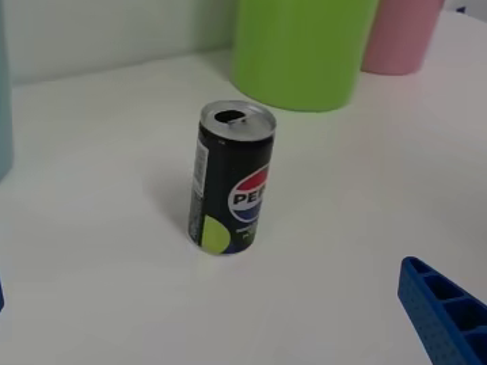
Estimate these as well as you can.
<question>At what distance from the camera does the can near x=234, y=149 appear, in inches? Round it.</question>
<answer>14 inches</answer>
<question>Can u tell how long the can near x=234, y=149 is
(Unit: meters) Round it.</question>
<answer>0.11 meters</answer>
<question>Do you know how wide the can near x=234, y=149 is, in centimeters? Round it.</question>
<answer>5 centimeters</answer>
